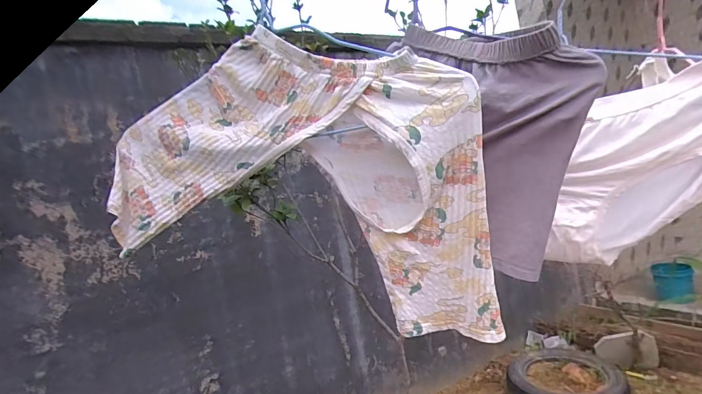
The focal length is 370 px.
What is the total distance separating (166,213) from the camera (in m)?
0.467

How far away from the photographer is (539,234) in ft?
1.276

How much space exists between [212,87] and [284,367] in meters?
2.382

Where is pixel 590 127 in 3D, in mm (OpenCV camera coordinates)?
(334, -97, 513)

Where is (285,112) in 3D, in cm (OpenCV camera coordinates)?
(-7.4, -9.6, 41.6)

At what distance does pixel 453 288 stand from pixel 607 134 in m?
0.307

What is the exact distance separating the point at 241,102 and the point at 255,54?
0.192 ft

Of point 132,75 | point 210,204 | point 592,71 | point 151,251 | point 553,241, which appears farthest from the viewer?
point 151,251

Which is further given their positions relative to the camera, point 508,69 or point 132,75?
point 132,75

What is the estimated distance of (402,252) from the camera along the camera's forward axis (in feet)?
1.441

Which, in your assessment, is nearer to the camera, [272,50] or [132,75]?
[272,50]

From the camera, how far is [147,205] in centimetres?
47.2

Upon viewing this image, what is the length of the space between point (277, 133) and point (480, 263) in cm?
27.1

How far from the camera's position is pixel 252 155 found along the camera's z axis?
0.426 metres

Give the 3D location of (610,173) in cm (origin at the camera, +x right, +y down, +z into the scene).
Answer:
(35.2, -3.2, 49.9)

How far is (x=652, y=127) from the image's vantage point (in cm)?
46.9

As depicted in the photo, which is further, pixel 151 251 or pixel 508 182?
pixel 151 251

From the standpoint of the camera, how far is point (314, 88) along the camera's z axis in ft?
1.336

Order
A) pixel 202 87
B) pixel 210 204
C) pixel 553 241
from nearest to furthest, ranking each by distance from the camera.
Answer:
pixel 202 87
pixel 553 241
pixel 210 204

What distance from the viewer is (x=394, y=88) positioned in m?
0.379

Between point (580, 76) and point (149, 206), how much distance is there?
0.509 m

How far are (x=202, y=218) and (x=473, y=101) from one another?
2178mm

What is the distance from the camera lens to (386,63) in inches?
15.13
